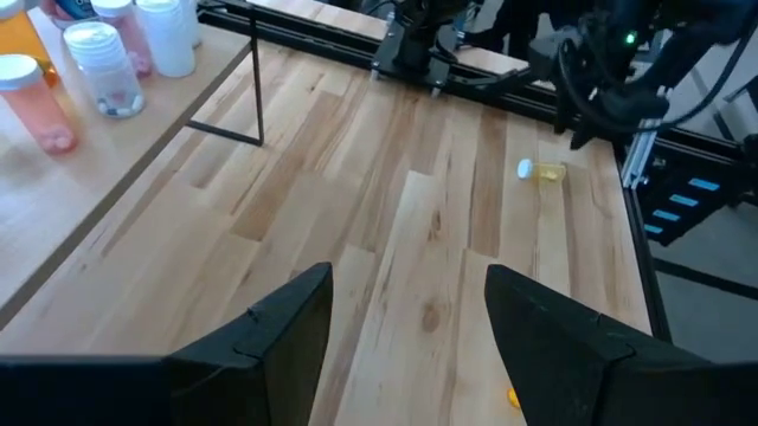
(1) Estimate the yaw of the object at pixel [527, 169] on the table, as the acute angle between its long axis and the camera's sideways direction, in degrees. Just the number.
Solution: 4
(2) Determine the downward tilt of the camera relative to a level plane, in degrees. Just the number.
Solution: 52
